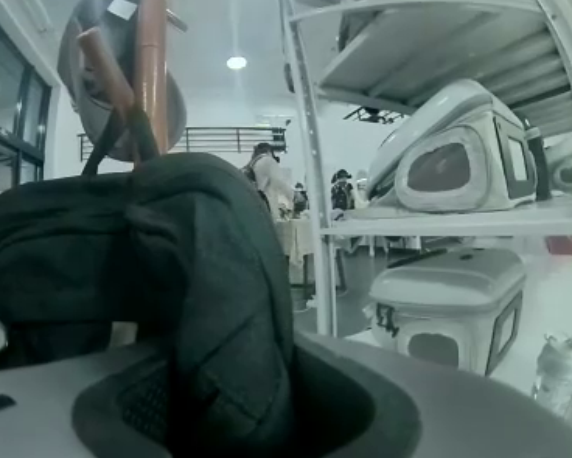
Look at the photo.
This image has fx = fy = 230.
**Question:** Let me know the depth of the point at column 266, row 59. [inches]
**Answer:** 189.6 inches

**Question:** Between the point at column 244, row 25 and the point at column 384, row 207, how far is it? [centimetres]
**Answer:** 525.4 centimetres

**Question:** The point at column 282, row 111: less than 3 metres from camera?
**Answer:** No

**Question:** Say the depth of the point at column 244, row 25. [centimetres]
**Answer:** 374.1 centimetres

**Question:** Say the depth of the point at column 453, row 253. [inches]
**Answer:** 20.7 inches

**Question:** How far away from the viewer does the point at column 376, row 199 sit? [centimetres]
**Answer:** 56.3 centimetres

